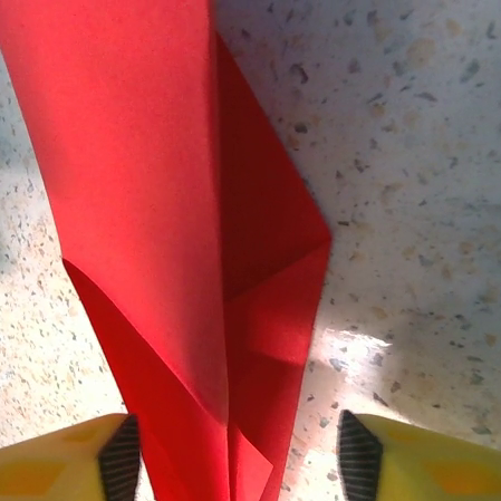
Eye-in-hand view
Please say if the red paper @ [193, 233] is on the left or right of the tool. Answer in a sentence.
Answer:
To line up with the red paper @ [193, 233], the gripper must shift left.
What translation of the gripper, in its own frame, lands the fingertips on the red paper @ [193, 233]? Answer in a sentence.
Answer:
In the gripper frame, the offset from the fingertips to the red paper @ [193, 233] is 0.011 m to the left, 0.033 m up and 0.032 m forward.
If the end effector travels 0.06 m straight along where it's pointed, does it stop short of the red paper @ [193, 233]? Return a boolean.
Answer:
False
